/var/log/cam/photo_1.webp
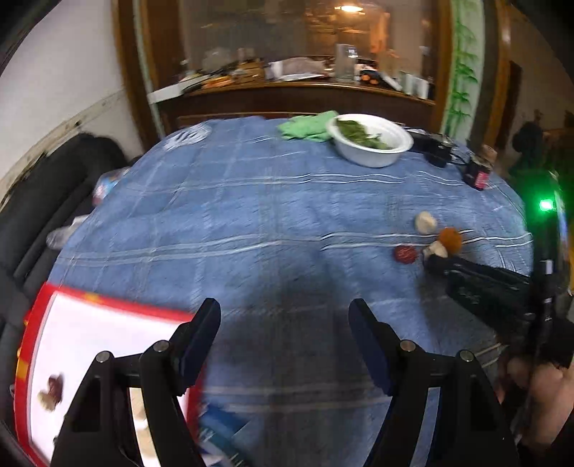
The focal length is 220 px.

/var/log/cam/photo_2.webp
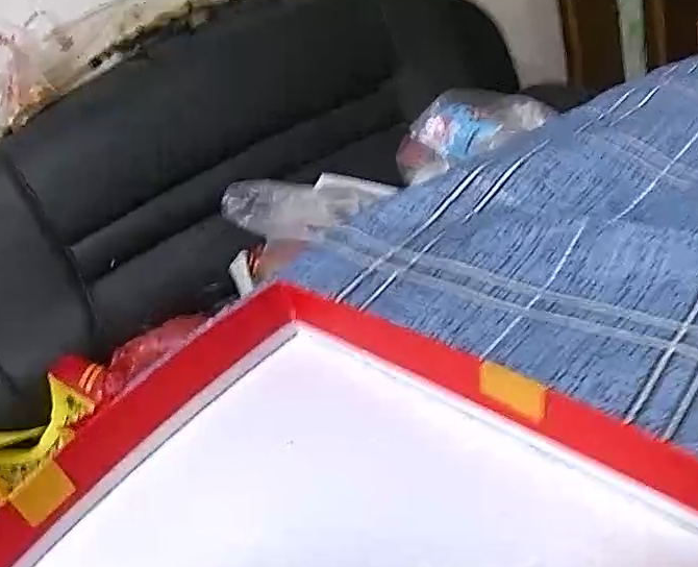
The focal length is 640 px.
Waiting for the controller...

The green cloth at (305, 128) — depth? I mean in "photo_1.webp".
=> 407 mm
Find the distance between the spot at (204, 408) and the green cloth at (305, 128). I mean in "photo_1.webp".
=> 467 mm
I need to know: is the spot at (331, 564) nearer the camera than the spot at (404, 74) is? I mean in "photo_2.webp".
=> yes
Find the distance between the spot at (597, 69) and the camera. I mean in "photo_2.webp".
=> 1217 mm
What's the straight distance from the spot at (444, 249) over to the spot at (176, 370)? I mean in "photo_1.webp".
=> 235 mm
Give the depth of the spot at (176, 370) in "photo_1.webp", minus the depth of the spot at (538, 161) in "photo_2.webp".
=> -297 mm
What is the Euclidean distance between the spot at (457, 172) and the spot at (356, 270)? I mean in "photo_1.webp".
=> 346 mm
